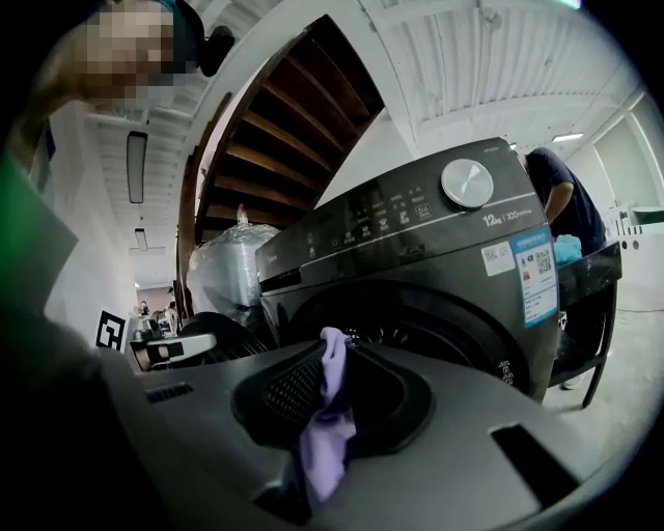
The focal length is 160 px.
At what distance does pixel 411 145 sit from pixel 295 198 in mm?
1559

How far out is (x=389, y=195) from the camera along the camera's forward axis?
0.200 meters

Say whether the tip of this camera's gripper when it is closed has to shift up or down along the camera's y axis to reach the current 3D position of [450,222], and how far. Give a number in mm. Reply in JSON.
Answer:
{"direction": "up", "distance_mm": 104}

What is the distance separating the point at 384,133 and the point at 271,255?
6.542 feet

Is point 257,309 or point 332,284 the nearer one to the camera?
point 332,284

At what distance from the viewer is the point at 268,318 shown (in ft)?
1.283

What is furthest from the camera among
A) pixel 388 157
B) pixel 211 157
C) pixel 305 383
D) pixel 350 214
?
pixel 388 157

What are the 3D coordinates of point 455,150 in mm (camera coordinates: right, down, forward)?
(159, -152, 152)

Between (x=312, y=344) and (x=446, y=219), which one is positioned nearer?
(x=312, y=344)

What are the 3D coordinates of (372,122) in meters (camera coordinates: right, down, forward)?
(0.437, -1.706, 1.487)

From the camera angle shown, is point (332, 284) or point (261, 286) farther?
point (261, 286)

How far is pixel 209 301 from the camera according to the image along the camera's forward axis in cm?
63.9

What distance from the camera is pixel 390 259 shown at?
0.202 m

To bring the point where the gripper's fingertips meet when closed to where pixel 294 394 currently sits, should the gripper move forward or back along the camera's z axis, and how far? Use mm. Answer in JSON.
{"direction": "back", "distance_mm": 40}

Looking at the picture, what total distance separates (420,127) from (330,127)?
1.524 metres

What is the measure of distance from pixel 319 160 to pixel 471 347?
74.15 inches

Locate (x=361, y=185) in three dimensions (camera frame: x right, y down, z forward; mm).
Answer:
(38, -121, 223)

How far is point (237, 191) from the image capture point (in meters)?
1.157

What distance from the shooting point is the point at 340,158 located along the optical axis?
1.679 meters

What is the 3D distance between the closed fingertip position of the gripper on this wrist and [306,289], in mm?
188

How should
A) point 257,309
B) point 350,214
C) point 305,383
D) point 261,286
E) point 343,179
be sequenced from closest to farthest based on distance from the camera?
1. point 305,383
2. point 350,214
3. point 261,286
4. point 257,309
5. point 343,179

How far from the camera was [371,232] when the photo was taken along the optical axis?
0.214m

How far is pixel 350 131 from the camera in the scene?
145.6cm

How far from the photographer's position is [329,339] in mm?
103

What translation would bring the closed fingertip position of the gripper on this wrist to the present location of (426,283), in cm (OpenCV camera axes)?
(11.9, -2.9, 7.2)

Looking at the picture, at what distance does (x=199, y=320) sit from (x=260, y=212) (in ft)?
4.922

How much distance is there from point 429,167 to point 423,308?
0.190 meters
